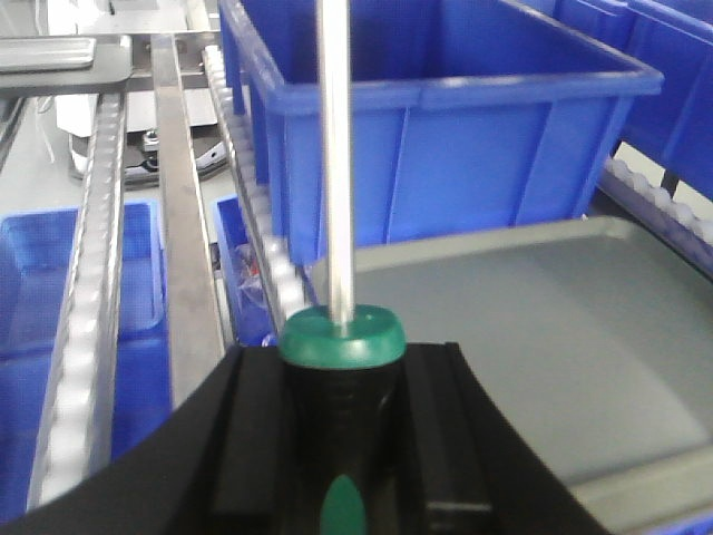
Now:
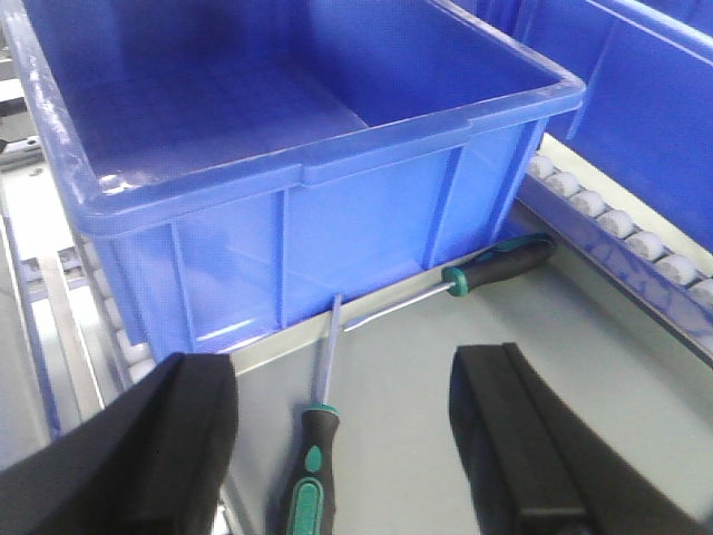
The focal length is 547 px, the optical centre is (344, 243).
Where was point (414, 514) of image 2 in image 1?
hidden
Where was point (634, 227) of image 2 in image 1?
out of view
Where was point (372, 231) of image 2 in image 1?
[469, 172]
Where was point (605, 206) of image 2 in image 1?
[694, 217]
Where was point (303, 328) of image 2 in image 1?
[403, 250]
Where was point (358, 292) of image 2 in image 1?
[453, 231]
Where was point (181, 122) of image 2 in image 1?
hidden
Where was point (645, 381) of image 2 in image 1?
[700, 332]
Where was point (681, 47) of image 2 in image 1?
out of view
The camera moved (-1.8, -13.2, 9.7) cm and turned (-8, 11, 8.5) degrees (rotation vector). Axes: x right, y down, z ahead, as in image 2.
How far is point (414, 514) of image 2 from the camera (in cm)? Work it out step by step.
In image 1: hidden, so can't triangulate
Estimated depth ≈ 32.8 cm
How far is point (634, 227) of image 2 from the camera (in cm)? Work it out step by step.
In image 1: out of view, so can't triangulate
Estimated depth ≈ 55.6 cm
